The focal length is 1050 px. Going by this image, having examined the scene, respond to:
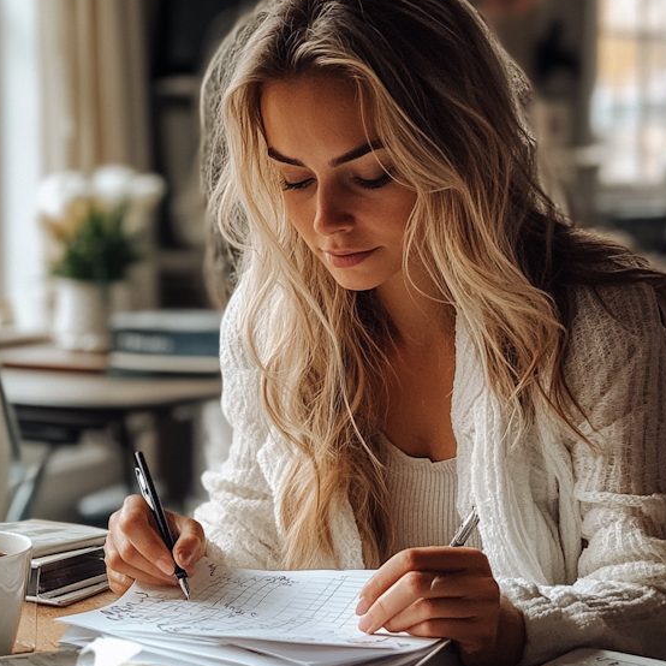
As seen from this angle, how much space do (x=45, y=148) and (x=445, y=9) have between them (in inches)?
103

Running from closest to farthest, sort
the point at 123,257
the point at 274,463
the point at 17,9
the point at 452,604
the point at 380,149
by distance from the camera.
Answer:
the point at 452,604, the point at 380,149, the point at 274,463, the point at 123,257, the point at 17,9

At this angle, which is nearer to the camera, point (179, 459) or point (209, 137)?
point (209, 137)

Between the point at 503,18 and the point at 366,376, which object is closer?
the point at 366,376

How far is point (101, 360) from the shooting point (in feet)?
8.62

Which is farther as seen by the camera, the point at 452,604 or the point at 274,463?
the point at 274,463

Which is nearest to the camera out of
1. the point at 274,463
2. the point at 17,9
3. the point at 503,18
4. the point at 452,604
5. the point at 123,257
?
the point at 452,604

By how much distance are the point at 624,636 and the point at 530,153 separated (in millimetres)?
561

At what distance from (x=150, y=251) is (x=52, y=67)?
0.72 meters

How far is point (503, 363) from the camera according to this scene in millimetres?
1128

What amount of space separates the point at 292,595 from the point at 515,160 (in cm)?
54

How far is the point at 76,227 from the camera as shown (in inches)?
111

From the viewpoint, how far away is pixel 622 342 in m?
1.07

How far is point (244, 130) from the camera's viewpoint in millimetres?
1177

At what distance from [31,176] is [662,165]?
11.3 ft

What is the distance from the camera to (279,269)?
1.28m

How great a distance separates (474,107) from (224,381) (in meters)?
0.50

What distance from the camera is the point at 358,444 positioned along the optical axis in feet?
4.12

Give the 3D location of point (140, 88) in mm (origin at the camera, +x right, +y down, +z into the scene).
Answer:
(-678, -859, 3706)

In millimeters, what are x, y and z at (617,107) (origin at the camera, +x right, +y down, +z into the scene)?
(1451, -1150, 5333)

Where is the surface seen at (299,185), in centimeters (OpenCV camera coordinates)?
(-3, -16, 111)

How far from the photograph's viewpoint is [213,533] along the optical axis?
117 cm

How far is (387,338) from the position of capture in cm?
133
